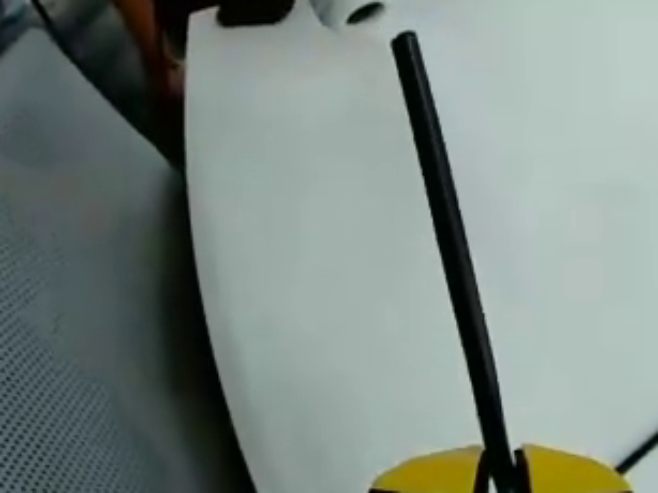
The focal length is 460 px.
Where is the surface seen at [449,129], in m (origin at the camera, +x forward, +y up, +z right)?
(0.350, 0.095, 0.095)

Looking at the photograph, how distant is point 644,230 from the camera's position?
270 mm

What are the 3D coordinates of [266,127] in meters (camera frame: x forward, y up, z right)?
(0.370, 0.096, -0.056)

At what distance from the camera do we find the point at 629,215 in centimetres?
28.0

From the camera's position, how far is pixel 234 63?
0.442 meters

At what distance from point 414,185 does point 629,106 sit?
25.0 centimetres

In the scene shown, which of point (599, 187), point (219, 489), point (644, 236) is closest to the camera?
point (219, 489)

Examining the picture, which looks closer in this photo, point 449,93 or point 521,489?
point 521,489

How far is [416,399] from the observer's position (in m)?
0.227

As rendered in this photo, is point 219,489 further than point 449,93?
No

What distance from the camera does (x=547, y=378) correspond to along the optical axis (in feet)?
0.727

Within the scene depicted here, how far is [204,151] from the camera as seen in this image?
36.2 centimetres

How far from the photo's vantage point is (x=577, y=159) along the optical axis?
31.8 centimetres

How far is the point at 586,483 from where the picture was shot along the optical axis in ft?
0.231

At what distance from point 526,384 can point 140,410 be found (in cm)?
21.6

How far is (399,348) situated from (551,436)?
96 mm

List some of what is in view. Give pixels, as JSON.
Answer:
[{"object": "cable", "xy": [442, 234]}, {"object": "grey mesh chair", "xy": [35, 404]}]

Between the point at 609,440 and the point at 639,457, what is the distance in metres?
0.021
